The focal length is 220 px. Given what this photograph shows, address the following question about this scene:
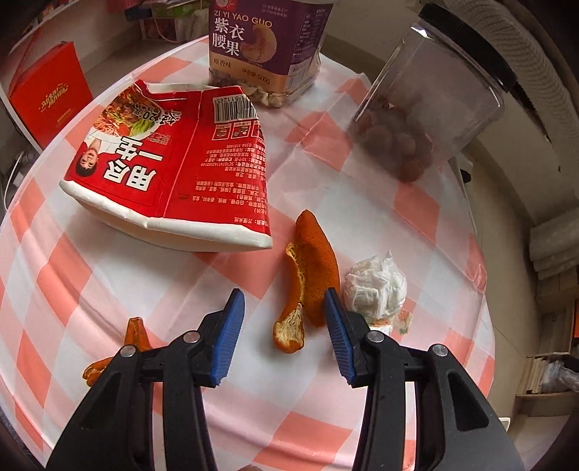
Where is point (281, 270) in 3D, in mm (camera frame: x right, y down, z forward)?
(-2, 20, 143)

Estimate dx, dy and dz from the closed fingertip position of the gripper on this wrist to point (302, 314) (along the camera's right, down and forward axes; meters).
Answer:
(0.011, 0.012, 0.004)

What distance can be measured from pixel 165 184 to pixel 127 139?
44 mm

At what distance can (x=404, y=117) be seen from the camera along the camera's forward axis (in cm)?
14.6

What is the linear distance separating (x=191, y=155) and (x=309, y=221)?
8.2cm

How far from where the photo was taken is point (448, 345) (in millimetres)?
150

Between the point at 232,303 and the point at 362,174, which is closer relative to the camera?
the point at 232,303

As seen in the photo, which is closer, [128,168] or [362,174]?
[128,168]

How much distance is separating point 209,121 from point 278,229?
0.082m

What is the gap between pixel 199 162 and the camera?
109 mm

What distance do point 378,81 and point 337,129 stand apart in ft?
0.210

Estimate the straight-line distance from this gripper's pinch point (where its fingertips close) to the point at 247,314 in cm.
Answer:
2.5

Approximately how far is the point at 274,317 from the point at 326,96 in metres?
0.224

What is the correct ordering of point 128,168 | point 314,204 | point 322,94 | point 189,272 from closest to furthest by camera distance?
point 128,168 → point 189,272 → point 314,204 → point 322,94

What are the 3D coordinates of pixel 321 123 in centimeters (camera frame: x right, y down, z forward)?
(3.4, -10.9, 18.6)

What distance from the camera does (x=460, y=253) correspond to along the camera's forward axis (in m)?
0.180

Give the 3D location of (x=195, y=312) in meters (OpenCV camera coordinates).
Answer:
(-0.055, 0.045, 0.124)

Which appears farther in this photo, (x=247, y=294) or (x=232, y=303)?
(x=247, y=294)

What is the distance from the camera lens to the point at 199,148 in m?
0.111

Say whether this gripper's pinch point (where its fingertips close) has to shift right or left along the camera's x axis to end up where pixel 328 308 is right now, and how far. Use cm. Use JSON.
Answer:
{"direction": "right", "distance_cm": 2.2}

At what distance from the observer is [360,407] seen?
12.3cm

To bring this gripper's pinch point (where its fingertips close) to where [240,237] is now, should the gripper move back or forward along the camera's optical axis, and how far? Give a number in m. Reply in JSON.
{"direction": "back", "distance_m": 0.028}

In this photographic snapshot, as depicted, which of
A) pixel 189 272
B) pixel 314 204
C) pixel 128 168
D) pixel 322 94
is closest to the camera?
pixel 128 168

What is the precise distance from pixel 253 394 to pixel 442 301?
17.5 cm

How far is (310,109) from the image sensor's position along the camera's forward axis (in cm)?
19.1

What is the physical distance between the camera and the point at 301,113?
18.7 centimetres

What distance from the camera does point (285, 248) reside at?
147 mm
